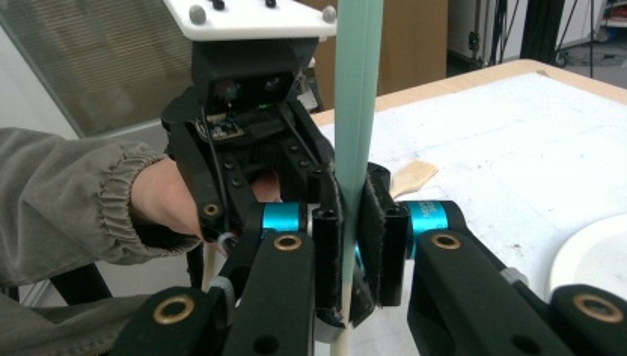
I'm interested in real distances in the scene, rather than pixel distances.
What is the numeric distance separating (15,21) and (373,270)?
2.922 metres

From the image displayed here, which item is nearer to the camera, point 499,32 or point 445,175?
point 445,175

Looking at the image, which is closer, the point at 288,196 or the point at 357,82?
the point at 357,82

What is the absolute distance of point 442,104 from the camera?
495mm

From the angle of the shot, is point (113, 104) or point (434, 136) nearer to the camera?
point (434, 136)

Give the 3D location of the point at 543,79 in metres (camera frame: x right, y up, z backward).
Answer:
(0.348, 0.150, -0.493)

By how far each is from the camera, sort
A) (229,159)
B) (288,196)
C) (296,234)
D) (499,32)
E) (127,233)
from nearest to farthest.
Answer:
(296,234), (229,159), (288,196), (127,233), (499,32)

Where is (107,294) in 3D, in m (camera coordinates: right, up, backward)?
(-0.310, -0.176, -0.487)

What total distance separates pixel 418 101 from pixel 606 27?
99.70 inches

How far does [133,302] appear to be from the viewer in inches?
16.10

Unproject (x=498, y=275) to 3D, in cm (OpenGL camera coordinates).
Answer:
(3.4, -1.8, -5.9)

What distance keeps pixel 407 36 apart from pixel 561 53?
1.039m

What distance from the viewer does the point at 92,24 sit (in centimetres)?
215.1

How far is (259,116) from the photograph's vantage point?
0.164 meters

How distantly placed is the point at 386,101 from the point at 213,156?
0.480 m

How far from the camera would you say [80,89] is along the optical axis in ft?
7.665

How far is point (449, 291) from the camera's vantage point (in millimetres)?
56

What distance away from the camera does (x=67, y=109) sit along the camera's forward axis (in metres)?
2.378

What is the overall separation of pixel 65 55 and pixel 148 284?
74.52 inches

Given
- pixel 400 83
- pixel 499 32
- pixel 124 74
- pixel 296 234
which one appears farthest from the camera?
pixel 124 74

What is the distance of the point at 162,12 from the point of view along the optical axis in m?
2.200

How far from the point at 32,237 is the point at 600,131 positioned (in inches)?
22.43

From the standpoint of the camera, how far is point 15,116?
6.792 ft
